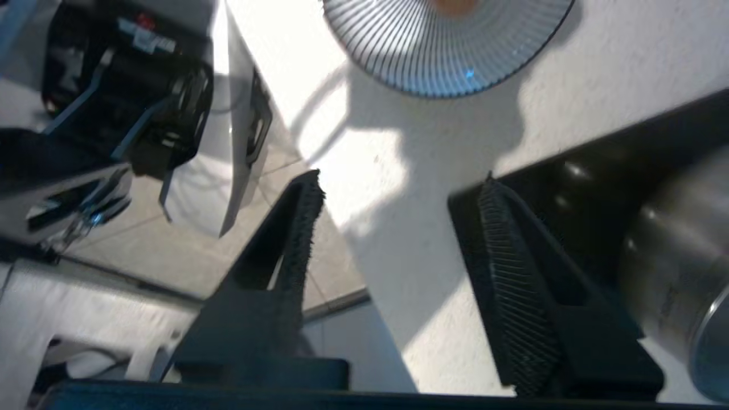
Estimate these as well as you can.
Prompt: need distance the surface at 548,97 to the surface at 222,265
Response: 122.1 centimeters

Prompt: Not the pixel distance, the real one: how far is the surface at 290,42 from the surface at 369,31?
Response: 5.9 centimeters

Prompt: Check whether the distance from the camera to the surface at 355,110 is below 20 centimeters. Reply YES or NO.
Response: NO

